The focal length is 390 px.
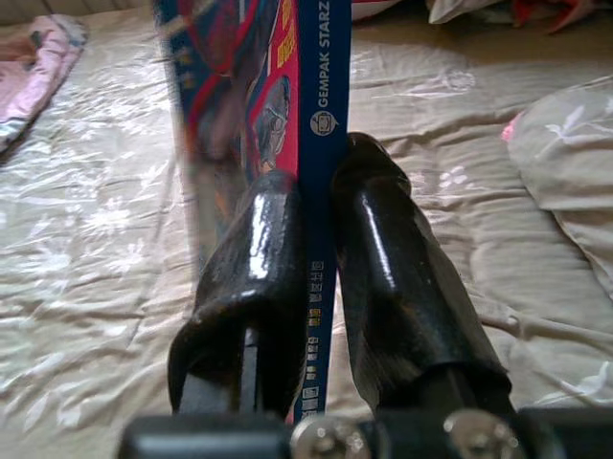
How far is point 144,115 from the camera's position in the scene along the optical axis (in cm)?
82.4

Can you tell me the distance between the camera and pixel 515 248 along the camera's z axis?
18.98 inches

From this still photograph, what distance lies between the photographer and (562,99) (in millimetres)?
504

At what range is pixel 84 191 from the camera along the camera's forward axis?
0.679 meters

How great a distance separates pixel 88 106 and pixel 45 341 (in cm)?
60.5

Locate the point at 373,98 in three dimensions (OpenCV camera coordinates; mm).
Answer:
(136, -254, 745)

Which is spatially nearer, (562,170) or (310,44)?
(310,44)

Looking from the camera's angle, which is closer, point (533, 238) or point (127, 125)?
point (533, 238)

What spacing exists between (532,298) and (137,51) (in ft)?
3.594

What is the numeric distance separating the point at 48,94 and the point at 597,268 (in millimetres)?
1105

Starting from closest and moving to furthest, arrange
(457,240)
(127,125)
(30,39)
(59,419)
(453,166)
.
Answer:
(59,419), (457,240), (453,166), (127,125), (30,39)

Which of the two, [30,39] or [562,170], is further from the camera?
[30,39]

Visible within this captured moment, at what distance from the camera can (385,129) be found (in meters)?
0.675

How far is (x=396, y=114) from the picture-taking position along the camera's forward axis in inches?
27.63

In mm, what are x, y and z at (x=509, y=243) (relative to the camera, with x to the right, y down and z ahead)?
(266, 21, 488)

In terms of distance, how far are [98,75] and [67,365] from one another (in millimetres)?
799

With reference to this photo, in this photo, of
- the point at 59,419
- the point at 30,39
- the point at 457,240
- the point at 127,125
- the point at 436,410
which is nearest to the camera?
the point at 436,410

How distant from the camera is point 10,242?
2.014 feet

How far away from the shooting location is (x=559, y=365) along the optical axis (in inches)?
14.80

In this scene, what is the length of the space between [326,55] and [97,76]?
43.39 inches

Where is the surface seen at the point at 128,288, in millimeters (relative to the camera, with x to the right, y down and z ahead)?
(-241, 85, 523)

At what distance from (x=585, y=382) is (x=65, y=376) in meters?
0.559

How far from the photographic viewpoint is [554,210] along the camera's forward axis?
469mm
